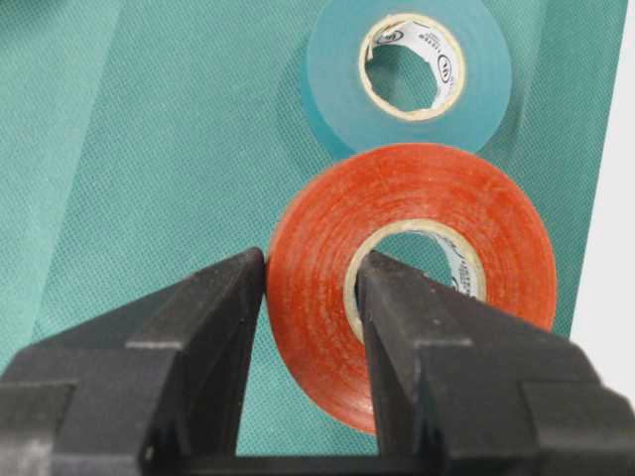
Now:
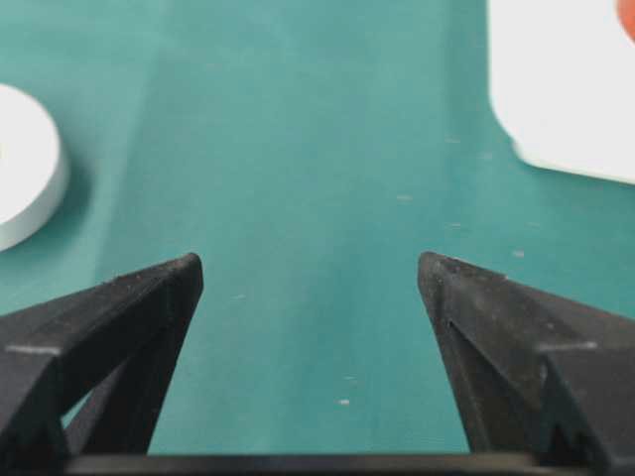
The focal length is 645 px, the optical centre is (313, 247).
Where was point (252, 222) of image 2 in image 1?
out of view
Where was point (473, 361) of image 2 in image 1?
on the gripper
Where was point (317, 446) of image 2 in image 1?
out of view
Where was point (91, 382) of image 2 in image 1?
on the gripper
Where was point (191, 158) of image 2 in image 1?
out of view
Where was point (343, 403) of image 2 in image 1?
out of view
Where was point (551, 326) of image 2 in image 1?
on the gripper
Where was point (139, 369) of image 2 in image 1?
on the gripper
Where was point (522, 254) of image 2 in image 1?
out of view
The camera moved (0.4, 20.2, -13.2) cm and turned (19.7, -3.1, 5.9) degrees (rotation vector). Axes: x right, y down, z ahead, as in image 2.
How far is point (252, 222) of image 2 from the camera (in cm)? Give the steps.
Match in image 1: out of view, so can't triangulate
Depth: about 27.8 cm
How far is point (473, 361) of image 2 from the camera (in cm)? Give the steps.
Match in image 1: it moves with the camera, so can't triangulate
Depth: about 12.8 cm
